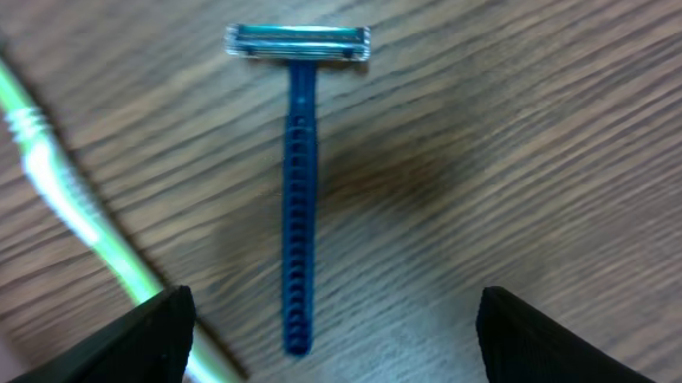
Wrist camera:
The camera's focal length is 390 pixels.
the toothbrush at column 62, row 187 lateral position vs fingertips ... Left 92 millimetres
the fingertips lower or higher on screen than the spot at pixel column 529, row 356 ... Higher
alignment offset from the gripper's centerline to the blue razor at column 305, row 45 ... Left 8 millimetres, up 56 millimetres
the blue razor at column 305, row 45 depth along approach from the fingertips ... 52 millimetres
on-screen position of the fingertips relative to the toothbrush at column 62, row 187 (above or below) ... Below
